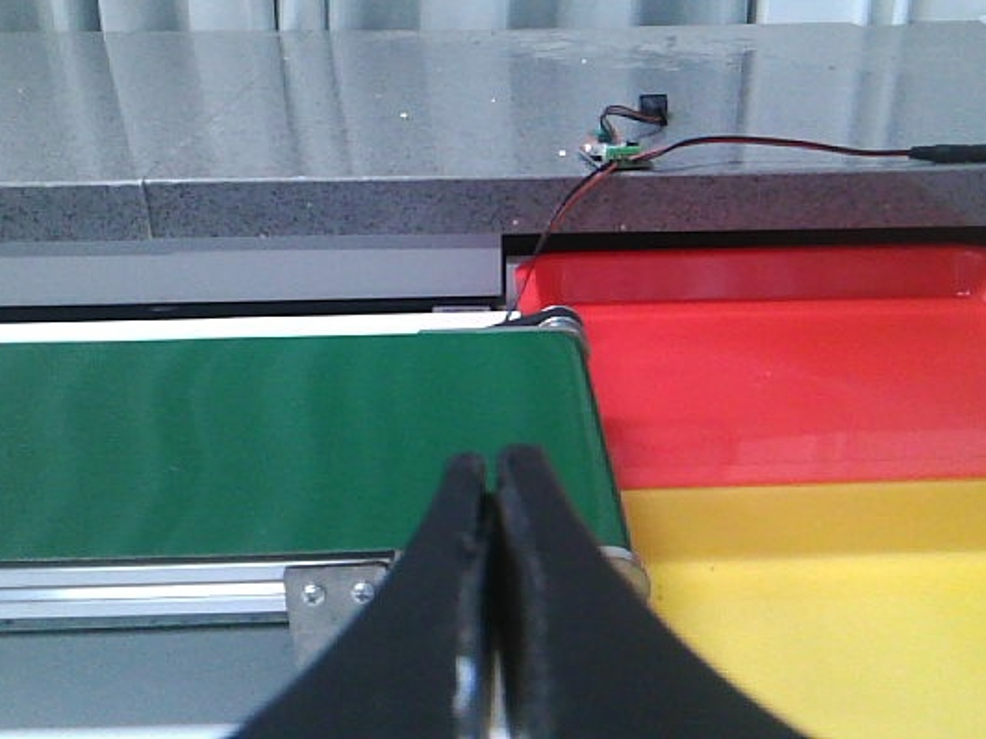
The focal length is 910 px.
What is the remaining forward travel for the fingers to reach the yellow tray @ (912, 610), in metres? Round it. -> ~0.19 m
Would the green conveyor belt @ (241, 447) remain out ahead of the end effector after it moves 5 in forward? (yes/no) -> Yes
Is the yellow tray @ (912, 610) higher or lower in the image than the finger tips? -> Lower
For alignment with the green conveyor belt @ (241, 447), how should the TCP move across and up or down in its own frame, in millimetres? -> Left: 97 mm / down: 113 mm
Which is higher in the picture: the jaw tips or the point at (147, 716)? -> The jaw tips
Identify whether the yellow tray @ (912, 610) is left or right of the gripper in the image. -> Right
